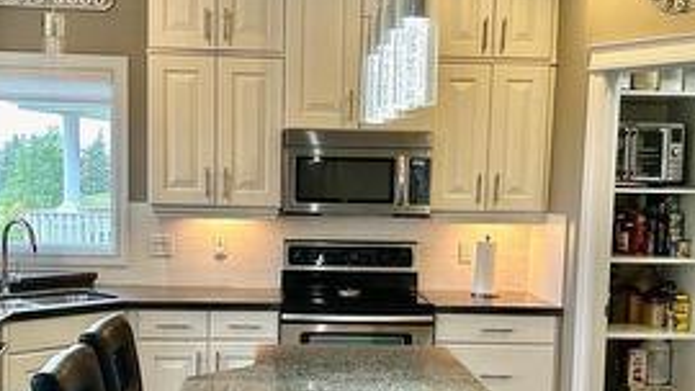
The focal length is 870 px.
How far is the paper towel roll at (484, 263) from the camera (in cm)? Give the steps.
Edge pixels: (485, 235), (484, 298)
True span ≈ 34.2 cm
Apparent span = √((485 − 484)² + (298 − 235)²) = 63 px
Distance = focal length × true span / apparent span = 870 × 34.2 / 63 = 472.3 cm
